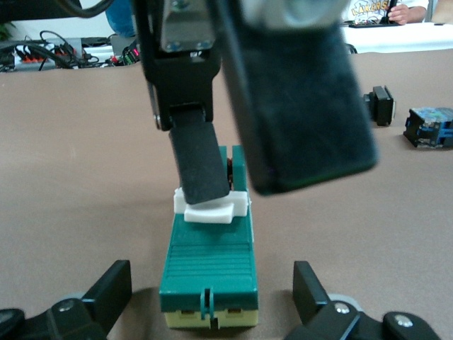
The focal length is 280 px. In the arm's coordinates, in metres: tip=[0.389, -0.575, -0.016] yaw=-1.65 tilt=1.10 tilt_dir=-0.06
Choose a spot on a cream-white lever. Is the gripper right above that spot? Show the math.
Cream-white lever: at (212, 210)
Spot straight below the gripper: (211, 276)
Offset right in the picture ≈ 0.005 m
Offset up in the picture ≈ 0.002 m
Picture right, in the arm's axes = (cos(yaw), sin(yaw)) = (cos(-1.65), sin(-1.65)) = (-0.079, -0.997)
Picture up, in the arm's axes = (-sin(yaw), cos(yaw)) = (0.997, -0.079)
Move = offset right * picture right + offset up * picture up = 0.005 * (-0.079, -0.997) + 0.002 * (0.997, -0.079) = (0.002, -0.005) m
New position = tip + move = (0.389, -0.575) + (0.002, -0.005) = (0.391, -0.580) m
Distance to move = sqrt(0.002^2 + (-0.005)^2) = 0.005 m
Lined up (within 0.02 m)? 0.005 < 0.02, so yes
